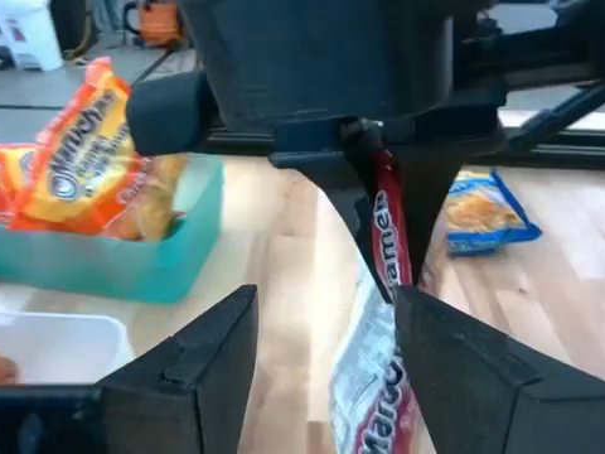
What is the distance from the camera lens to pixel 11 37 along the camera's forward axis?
10.442 feet

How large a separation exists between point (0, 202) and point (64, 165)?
6.6 centimetres

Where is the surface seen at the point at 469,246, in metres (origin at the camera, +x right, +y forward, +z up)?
(0.142, 0.350, -0.017)

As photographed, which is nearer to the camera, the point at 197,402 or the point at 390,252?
the point at 197,402

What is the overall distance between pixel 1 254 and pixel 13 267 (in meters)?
0.01

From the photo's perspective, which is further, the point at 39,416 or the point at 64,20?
the point at 64,20

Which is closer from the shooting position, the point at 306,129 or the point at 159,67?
the point at 306,129

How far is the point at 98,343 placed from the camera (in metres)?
0.22

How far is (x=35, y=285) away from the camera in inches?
12.34

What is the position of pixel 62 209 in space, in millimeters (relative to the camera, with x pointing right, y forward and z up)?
(-153, 254, 11)

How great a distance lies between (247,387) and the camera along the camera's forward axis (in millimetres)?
92

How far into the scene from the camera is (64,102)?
9.121ft

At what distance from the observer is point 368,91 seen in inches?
2.96

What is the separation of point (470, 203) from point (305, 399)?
0.23 metres

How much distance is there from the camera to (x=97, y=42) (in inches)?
146.17

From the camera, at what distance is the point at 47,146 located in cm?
25.3

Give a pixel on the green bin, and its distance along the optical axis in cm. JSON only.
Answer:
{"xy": [100, 246], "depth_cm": 27.0}

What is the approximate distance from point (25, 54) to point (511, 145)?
397.1cm
